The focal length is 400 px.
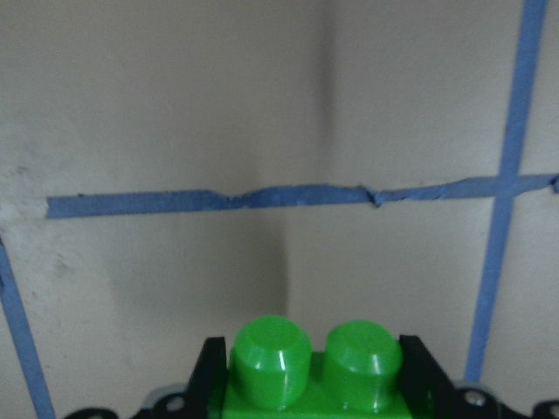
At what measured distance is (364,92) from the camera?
0.17 m

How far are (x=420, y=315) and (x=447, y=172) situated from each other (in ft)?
0.26

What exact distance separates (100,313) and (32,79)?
0.11 m

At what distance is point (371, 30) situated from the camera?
16.3 centimetres

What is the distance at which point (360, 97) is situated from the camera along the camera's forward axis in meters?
0.17

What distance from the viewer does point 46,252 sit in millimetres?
189

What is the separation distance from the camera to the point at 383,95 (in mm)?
172

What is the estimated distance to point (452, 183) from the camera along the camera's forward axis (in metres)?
0.19

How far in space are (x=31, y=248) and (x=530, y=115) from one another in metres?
0.24

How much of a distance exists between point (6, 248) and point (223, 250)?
0.10 metres

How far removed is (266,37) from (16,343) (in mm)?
195

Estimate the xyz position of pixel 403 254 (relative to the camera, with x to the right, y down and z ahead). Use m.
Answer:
(0.058, 0.024, 0.199)

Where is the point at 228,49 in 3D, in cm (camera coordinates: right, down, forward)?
(-2.3, -6.4, 16.3)

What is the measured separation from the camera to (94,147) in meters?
0.17

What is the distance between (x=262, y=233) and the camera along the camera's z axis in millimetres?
191

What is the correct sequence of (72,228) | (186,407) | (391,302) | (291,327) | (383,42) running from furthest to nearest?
(391,302)
(72,228)
(383,42)
(291,327)
(186,407)

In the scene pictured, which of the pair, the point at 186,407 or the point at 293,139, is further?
the point at 293,139

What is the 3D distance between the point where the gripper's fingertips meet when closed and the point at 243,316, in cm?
5.7

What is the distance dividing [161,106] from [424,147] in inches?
4.58

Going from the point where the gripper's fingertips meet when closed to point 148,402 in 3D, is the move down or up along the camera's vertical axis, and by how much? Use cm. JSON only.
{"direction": "down", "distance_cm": 4.8}

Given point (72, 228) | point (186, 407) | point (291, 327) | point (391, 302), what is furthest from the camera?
point (391, 302)

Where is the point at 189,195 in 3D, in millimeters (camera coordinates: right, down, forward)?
(-43, -5, 183)

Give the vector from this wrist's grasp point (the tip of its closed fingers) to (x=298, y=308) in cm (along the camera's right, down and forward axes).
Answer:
(-0.4, -0.8, 4.7)

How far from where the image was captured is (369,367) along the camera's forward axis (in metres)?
0.13

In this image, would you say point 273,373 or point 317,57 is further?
point 317,57

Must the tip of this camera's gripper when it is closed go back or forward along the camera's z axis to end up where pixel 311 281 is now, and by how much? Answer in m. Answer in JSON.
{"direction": "forward", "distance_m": 0.042}

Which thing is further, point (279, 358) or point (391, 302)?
point (391, 302)
